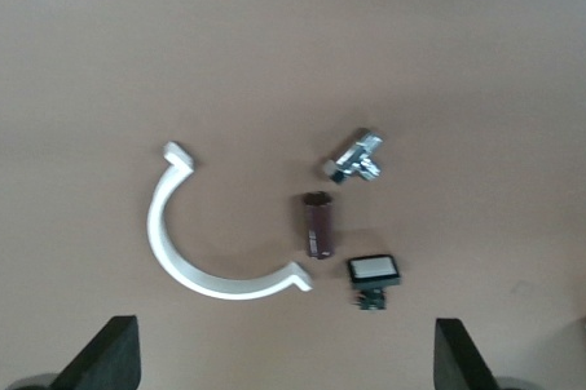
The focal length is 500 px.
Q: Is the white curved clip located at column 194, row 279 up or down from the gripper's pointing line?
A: Down
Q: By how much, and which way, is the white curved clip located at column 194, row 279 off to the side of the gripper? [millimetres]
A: 113 millimetres left
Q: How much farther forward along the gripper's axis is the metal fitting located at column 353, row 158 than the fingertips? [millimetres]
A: Around 307 millimetres
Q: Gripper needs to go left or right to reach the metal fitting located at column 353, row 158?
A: Right
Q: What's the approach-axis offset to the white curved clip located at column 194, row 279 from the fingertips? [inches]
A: Around 12.8 inches
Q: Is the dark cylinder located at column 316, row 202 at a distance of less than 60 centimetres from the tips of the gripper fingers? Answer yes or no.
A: Yes
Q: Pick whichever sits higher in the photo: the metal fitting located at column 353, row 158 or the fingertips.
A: The metal fitting located at column 353, row 158
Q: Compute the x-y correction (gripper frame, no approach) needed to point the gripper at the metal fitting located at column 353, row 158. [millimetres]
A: 43 millimetres right, then 34 millimetres up
